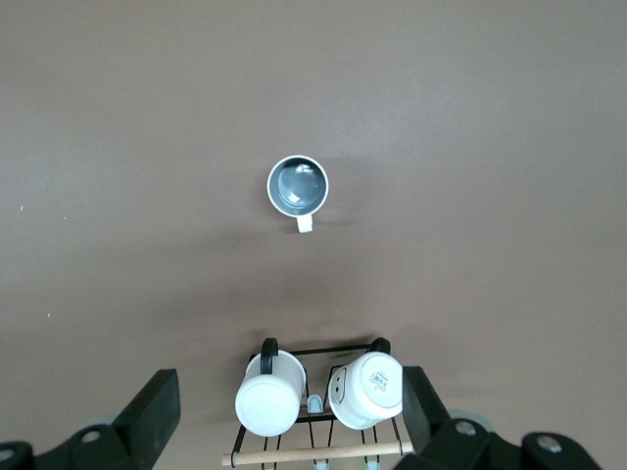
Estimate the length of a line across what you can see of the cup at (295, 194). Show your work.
Real size ≈ 8.9 cm
Edges: (279, 211), (323, 168)
Size in the image = sqrt((323 - 279)^2 + (211 - 168)^2) = 62 px
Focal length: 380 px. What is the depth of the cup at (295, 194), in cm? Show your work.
Distance = focal length * real size / size in the image = 380 * 8.9 / 62 = 54.5 cm
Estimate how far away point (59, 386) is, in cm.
66.4
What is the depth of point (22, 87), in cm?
57.8
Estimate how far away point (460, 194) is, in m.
0.595
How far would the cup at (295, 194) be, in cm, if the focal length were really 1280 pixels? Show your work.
Distance = focal length * real size / size in the image = 1280 * 8.9 / 62 = 183.7 cm
